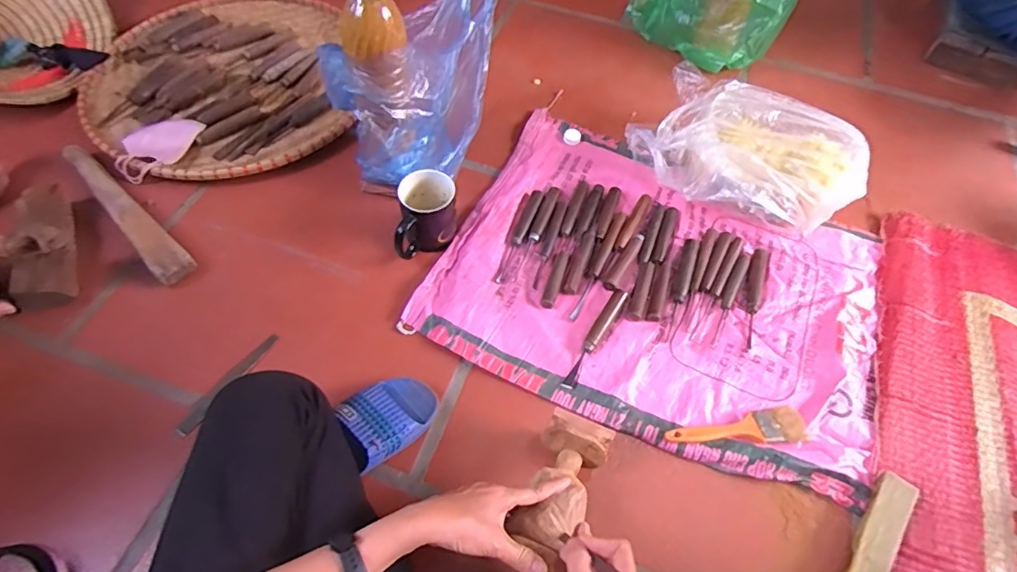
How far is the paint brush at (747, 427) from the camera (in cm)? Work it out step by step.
Opposite edges: (664, 433), (805, 428)
Physical size parallel to the image plane ≈ 17.8 cm
Apparent size = √((805 - 664)² + (433 - 428)²) = 141 px
Focal length ≈ 540 px
Depth = focal length · physical size / apparent size = 540 · 17.8 / 141 = 68.2 cm
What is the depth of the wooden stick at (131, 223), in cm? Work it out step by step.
Opposite edges: (62, 154), (184, 277)
Physical size parallel to the image plane ≈ 25.9 cm
Apparent size = √((184 - 62)² + (277 - 154)²) = 173 px
Depth = focal length · physical size / apparent size = 540 · 25.9 / 173 = 80.8 cm
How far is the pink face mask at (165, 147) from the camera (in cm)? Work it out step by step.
Opposite edges: (117, 169), (201, 122)
Physical size parallel to the image plane ≈ 15.7 cm
Apparent size = √((201 - 117)² + (169 - 122)²) = 96 px
Depth = focal length · physical size / apparent size = 540 · 15.7 / 96 = 88.3 cm
